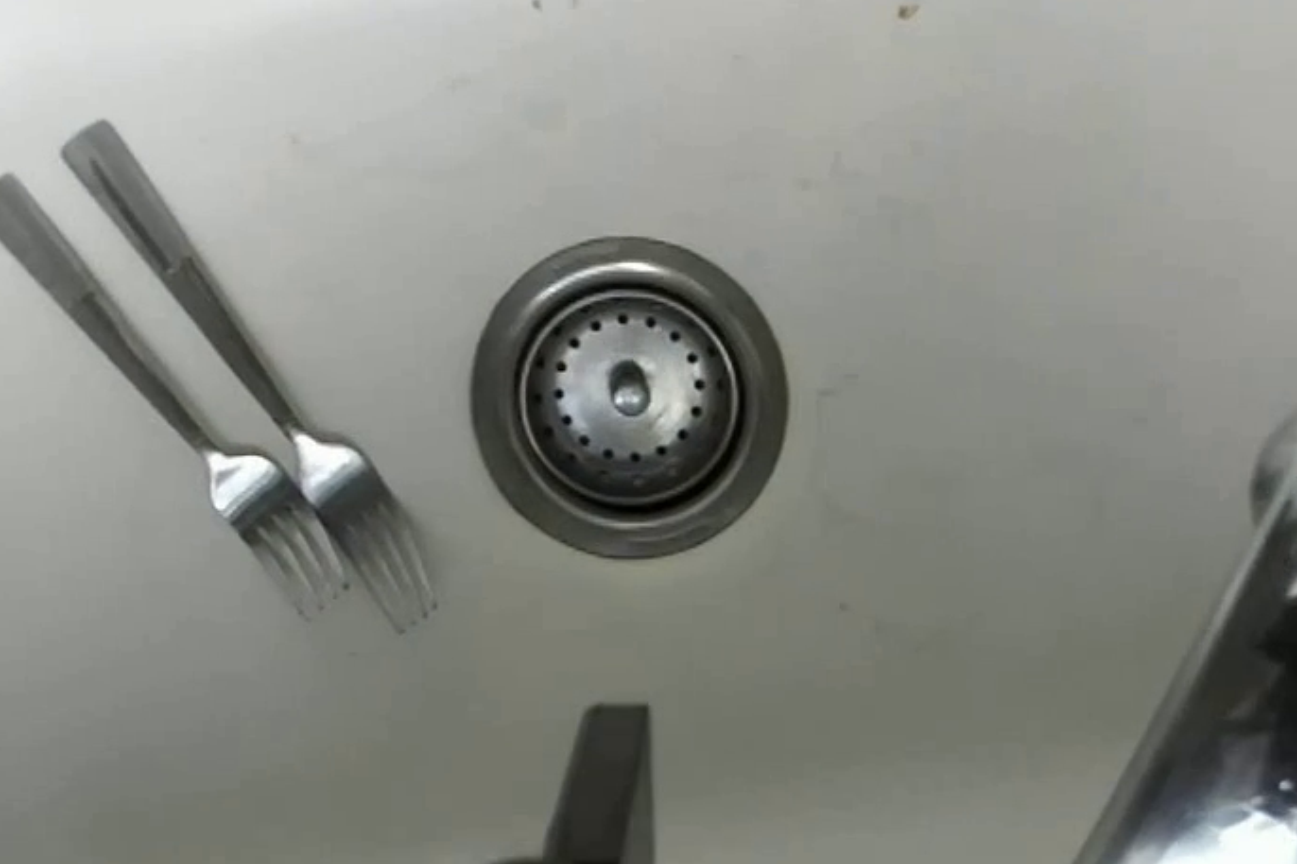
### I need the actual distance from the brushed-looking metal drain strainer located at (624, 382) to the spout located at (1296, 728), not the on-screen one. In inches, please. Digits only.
14.9

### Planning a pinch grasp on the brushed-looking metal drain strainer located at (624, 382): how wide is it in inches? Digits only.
4.5

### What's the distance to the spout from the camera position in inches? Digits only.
5.9

